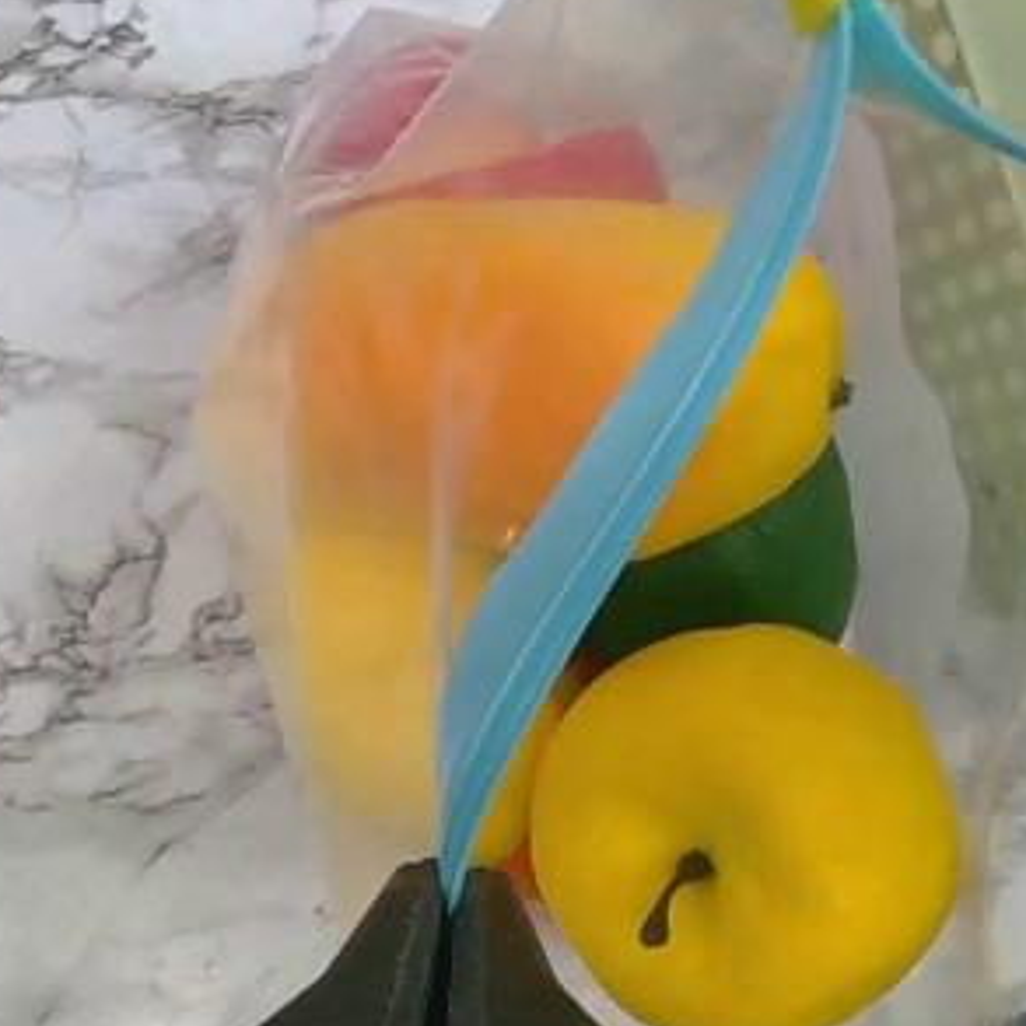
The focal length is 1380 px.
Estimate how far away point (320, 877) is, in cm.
38.7
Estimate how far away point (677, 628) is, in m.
0.264
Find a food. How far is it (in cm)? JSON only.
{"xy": [744, 824], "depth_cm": 22.7}
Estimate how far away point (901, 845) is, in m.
0.225
